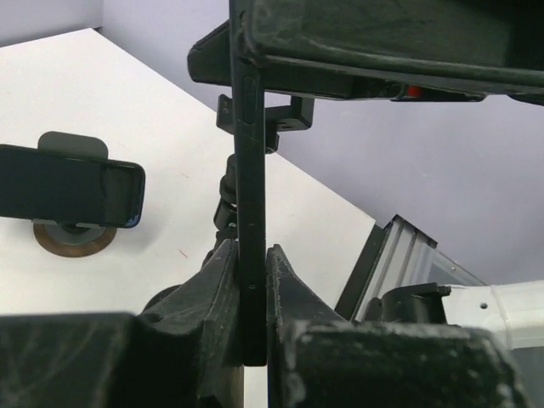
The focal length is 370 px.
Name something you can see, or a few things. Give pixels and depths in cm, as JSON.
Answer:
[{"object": "small round-based holder", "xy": [74, 145], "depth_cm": 38.1}]

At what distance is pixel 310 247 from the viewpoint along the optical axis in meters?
0.58

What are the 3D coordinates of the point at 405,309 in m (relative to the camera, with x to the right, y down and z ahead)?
(0.142, 0.112, 0.390)

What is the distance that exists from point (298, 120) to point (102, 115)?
473mm

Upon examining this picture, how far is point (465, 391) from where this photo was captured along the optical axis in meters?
0.03

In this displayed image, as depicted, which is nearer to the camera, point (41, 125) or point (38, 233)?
point (38, 233)

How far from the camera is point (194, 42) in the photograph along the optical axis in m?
0.72

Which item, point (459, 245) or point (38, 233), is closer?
point (38, 233)

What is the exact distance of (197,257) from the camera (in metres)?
0.49

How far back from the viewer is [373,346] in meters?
0.03

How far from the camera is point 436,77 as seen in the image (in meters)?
0.09

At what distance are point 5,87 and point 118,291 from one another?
39.9 centimetres

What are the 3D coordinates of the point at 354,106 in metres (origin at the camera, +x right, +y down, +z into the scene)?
(0.143, -0.169, 0.642)

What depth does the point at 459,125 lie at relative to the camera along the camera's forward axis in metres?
0.58

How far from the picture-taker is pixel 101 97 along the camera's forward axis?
634 millimetres

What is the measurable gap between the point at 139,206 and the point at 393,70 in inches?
14.56

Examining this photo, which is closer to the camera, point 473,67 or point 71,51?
point 473,67

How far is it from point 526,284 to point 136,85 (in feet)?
2.22
